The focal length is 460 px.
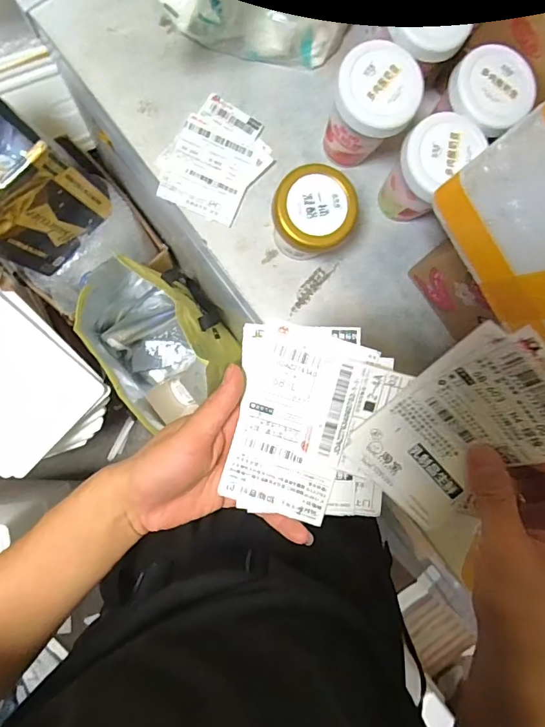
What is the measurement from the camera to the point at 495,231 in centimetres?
36.1

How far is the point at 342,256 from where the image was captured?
592mm

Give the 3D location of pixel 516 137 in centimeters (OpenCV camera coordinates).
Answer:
(16.0, -14.8, 29.9)

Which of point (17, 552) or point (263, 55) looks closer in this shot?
point (17, 552)

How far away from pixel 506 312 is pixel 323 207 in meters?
0.21

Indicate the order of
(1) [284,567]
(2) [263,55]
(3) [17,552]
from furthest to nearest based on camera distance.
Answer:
(2) [263,55] → (1) [284,567] → (3) [17,552]

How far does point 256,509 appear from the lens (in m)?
0.33

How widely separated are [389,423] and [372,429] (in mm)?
11

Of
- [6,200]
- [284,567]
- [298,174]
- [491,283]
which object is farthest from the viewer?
[6,200]

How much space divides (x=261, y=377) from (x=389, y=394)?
0.09 meters

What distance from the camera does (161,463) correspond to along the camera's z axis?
29.4 centimetres

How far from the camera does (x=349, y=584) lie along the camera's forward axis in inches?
14.43

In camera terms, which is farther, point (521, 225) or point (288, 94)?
point (288, 94)

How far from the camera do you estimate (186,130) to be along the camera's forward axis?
565 millimetres

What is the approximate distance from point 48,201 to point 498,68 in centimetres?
62.0

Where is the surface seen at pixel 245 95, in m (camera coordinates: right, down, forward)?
(-0.035, -0.341, 0.578)

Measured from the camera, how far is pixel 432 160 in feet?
1.55

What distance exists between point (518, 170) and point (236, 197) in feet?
1.13

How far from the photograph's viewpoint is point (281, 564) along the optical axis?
0.35 metres

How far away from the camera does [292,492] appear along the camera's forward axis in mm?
327

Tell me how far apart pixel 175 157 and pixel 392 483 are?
1.541ft

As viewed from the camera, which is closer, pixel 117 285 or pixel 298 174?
pixel 298 174

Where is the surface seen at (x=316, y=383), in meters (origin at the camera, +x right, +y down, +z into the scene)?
(0.031, 0.014, 0.314)
